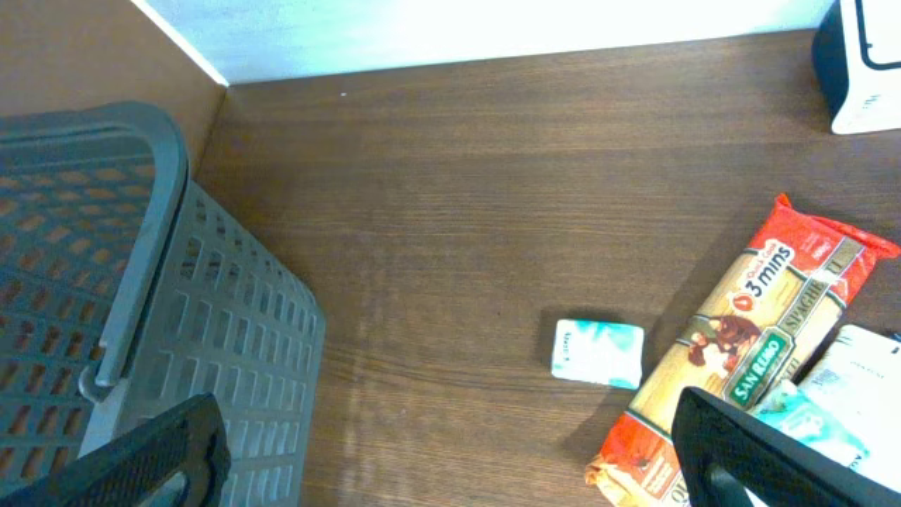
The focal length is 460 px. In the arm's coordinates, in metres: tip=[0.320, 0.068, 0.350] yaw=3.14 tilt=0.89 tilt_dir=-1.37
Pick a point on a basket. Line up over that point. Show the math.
Basket: at (158, 311)
Where the gripper would land: (545, 446)
Gap right in the image ≈ -0.184 m
Gap up in the image ≈ 0.061 m
Image right, in the arm's axes = (cos(yaw), sin(yaw)) = (cos(3.14), sin(3.14)) = (-1.000, 0.002)
Image up, in the arm's axes = (-sin(yaw), cos(yaw)) = (-0.002, -1.000)
Move = gap right × image right + gap up × image up = -0.184 × (-1.000, 0.002) + 0.061 × (-0.002, -1.000) = (0.184, -0.061) m
New position = tip + move = (0.320, 0.068) + (0.184, -0.061) = (0.504, 0.007) m
Distance to move = √(0.184² + (-0.061)²) = 0.194 m
Lined up before moving (within 0.02 m)? 0.194 ≥ 0.02, so no
